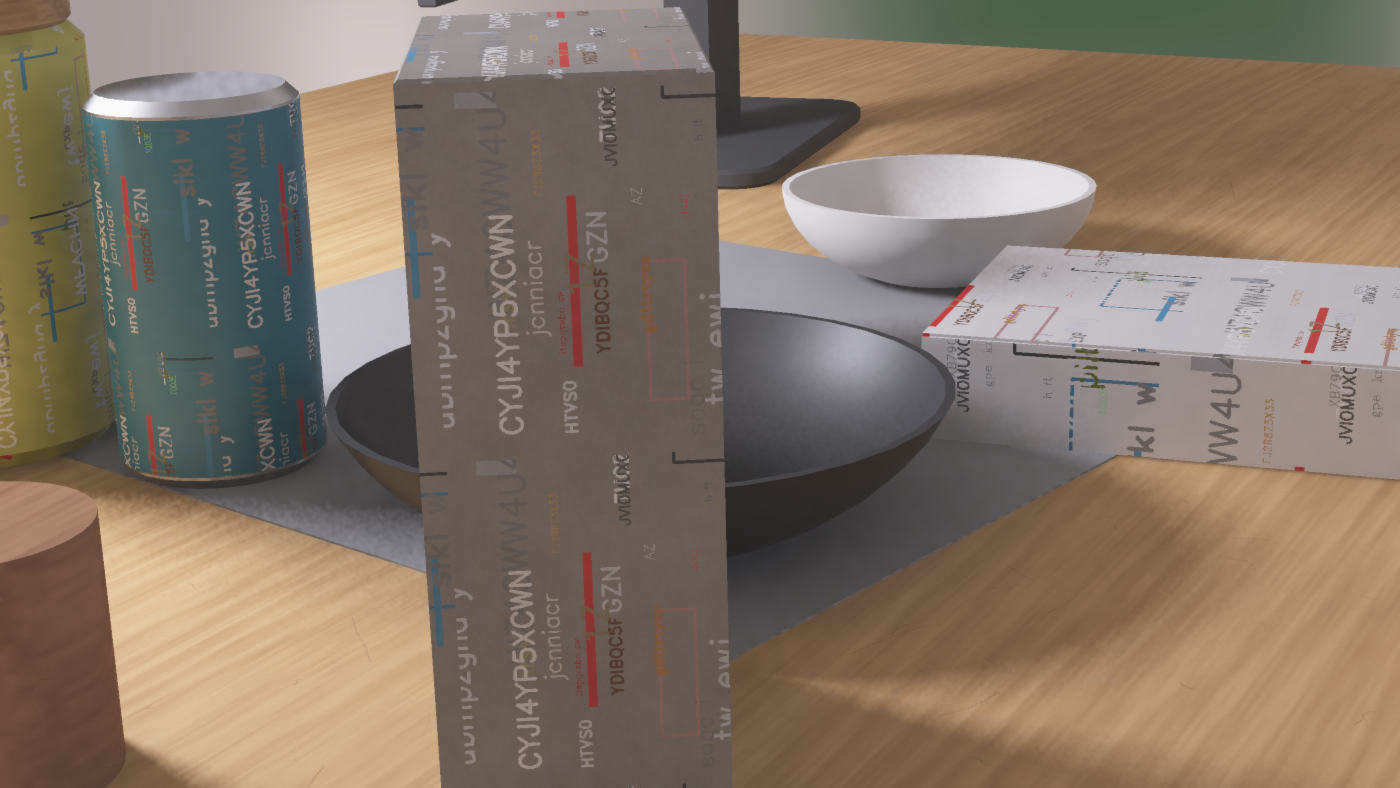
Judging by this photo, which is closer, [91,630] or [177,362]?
[91,630]

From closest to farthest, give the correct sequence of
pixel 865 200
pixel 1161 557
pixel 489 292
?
pixel 489 292 < pixel 1161 557 < pixel 865 200

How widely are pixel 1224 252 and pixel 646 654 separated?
0.566 metres

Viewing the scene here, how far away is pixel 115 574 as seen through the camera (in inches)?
24.13

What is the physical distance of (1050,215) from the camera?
0.859 meters

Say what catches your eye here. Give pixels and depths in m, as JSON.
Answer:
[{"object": "bowl", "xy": [935, 194], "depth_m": 0.966}, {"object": "can", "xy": [207, 276], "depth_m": 0.655}]

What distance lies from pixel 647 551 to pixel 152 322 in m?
0.281

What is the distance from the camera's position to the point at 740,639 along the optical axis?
556 millimetres

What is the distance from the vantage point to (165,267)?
2.143 feet

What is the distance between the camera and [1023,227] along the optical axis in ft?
2.802

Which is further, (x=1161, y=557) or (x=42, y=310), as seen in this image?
(x=42, y=310)

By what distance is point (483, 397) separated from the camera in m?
0.421

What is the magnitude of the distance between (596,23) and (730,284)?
17.27 inches

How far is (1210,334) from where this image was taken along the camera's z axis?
0.688m

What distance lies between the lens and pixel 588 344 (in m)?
0.420

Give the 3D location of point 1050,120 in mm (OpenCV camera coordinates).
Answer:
(203, -159, 1255)

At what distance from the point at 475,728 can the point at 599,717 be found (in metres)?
0.025

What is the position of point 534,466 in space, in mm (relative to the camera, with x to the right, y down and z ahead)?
(-33, 14, 426)
